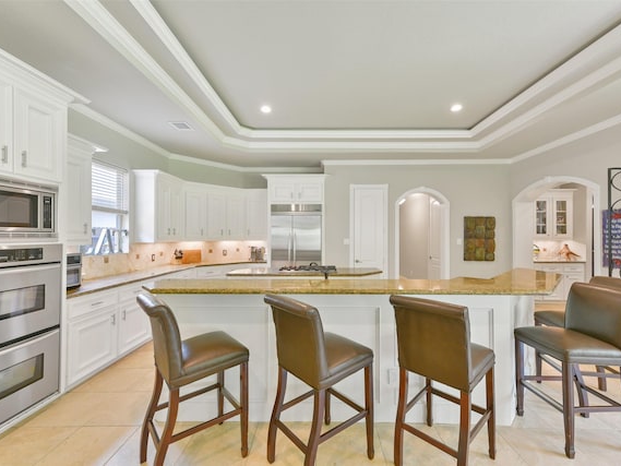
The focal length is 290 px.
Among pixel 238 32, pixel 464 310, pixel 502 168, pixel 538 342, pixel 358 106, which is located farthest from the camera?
pixel 502 168

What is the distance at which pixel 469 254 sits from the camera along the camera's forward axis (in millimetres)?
5401

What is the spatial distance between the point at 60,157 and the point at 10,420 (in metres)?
2.01

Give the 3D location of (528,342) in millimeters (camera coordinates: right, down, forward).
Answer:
(1539, 767, 2013)

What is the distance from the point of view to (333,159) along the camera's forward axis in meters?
5.42

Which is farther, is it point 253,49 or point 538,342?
point 253,49

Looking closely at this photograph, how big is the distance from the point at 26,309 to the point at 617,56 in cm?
519

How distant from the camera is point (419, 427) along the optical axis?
2.15 meters

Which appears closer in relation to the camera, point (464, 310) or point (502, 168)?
point (464, 310)

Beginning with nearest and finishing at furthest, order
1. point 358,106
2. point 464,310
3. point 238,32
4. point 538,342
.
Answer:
point 464,310
point 538,342
point 238,32
point 358,106

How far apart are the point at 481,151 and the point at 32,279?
5.78 meters

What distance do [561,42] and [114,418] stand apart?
4832mm

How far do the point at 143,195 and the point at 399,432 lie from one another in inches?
175

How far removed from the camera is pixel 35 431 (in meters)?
2.21

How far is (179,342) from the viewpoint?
164cm

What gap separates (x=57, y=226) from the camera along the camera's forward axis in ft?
8.27

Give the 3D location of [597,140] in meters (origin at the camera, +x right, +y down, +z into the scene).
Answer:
(3.76, -1.21, 3.72)

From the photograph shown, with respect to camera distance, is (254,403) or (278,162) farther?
(278,162)

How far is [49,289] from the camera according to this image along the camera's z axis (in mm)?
2423

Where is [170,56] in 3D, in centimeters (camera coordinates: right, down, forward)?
(-121, -153, 258)

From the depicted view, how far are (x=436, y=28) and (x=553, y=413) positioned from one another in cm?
321

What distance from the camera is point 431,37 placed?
244 cm

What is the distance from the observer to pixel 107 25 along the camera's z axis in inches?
84.3
